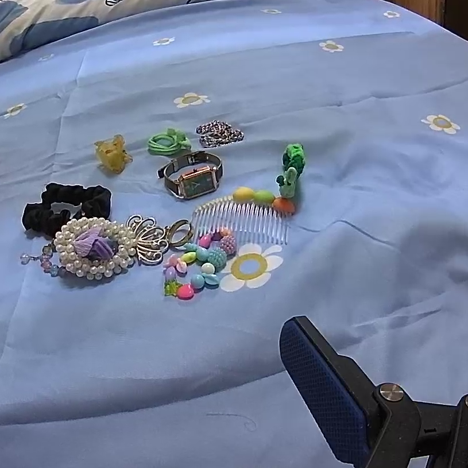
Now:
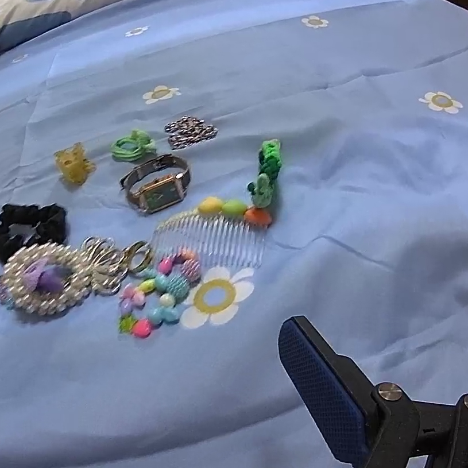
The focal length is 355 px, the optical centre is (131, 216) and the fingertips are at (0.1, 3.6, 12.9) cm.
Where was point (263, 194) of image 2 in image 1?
[290, 185]
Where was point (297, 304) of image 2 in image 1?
[319, 272]
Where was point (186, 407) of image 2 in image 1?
[229, 356]
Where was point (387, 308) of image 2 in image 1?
[392, 279]
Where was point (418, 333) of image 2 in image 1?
[419, 303]
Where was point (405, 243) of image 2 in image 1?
[406, 229]
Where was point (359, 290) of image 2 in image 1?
[369, 263]
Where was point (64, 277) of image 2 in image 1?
[112, 246]
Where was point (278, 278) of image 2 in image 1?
[303, 253]
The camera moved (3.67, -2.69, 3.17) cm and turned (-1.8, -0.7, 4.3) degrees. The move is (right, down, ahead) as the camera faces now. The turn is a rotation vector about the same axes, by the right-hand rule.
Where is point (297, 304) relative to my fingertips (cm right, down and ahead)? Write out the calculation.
Same point in image 1: (319, 272)
Lens distortion: too large to triangulate
Depth by eye ≈ 17.0 cm
Right of the camera ≈ 8.8 cm
Down from the camera ≈ 4.7 cm
Offset = (right, down, depth) − fingertips = (8.8, 4.7, 17.0) − (0.1, 3.6, 12.9) = (8.7, 1.1, 4.1) cm
If I closed now, would that point be between the fingertips? no
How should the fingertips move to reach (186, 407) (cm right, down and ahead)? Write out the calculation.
Same point in image 1: (229, 356)
Lens distortion: too large to triangulate
Depth by eye ≈ 15.9 cm
Right of the camera ≈ 2.8 cm
Down from the camera ≈ 9.7 cm
Offset = (right, down, depth) − fingertips = (2.8, 9.7, 15.9) − (0.1, 3.6, 12.9) = (2.7, 6.1, 3.0) cm
If I closed now, would that point be between the fingertips? no
